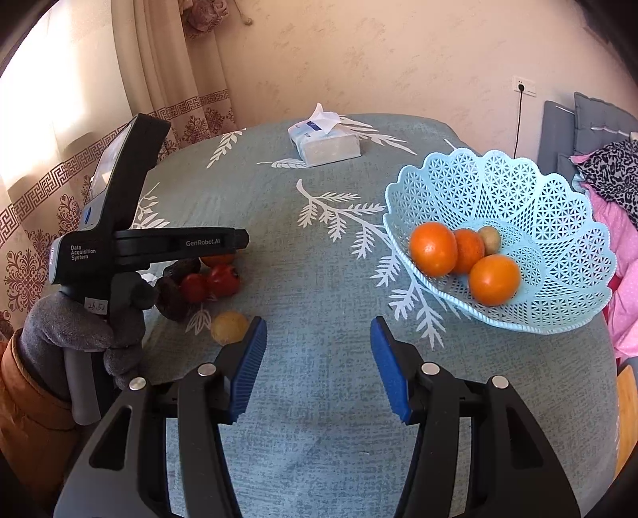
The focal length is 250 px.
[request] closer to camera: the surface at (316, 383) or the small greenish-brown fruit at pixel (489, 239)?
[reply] The surface at (316, 383).
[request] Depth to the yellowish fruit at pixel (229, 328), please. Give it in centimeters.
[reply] 15.7cm.
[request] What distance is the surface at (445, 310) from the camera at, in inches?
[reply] 6.3in.
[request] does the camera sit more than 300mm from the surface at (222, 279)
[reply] No.
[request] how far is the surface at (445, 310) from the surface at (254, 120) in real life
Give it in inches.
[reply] 48.2in.
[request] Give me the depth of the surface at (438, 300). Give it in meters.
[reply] 0.168m.
